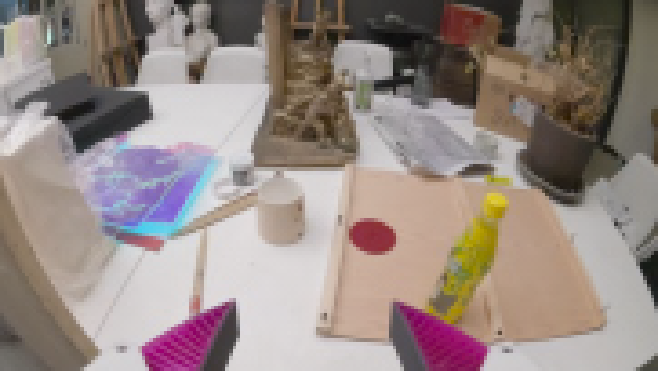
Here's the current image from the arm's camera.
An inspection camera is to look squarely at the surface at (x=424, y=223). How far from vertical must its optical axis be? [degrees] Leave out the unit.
1
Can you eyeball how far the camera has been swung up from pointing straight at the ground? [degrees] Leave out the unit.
55
